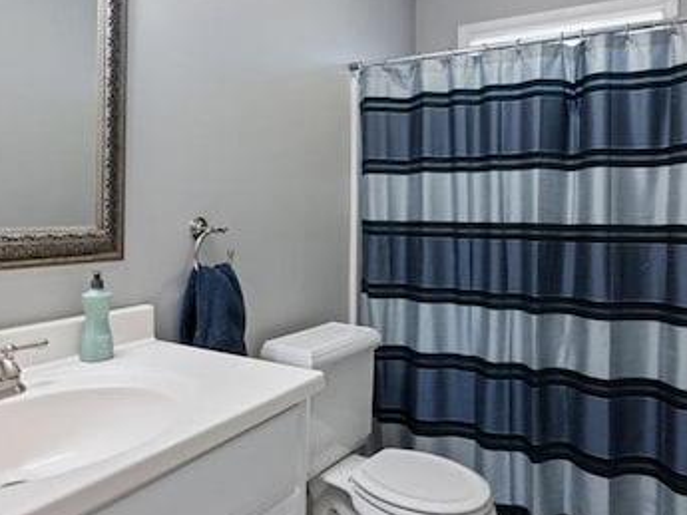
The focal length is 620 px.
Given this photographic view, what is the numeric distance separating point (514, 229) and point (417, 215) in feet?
1.21

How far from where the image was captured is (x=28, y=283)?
1.30 metres

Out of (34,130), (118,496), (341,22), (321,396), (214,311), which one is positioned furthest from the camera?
(341,22)

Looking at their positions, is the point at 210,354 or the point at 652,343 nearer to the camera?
the point at 210,354

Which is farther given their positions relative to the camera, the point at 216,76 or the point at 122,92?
the point at 216,76

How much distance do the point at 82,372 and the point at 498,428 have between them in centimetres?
147

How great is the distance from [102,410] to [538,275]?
1.45 metres

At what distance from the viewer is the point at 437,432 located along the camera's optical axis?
231cm

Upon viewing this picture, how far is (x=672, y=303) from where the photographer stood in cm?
190

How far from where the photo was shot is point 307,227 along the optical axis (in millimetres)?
2184

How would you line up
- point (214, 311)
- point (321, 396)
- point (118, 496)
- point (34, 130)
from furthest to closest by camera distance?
1. point (321, 396)
2. point (214, 311)
3. point (34, 130)
4. point (118, 496)

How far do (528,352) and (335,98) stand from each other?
3.79 ft

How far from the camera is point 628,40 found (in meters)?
1.95

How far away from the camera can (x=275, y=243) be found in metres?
2.02

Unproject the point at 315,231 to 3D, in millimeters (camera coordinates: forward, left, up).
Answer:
(2230, 102, 98)

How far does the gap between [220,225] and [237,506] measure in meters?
0.88

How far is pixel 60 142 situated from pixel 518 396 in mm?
1642

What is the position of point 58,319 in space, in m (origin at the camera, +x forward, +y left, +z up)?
(1.35, 0.62, -0.13)

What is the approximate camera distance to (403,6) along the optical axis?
9.35 feet

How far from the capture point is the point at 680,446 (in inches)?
74.8

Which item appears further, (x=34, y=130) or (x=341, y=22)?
(x=341, y=22)

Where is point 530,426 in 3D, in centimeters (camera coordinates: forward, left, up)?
(215, -64, -57)

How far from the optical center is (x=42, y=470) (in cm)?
114
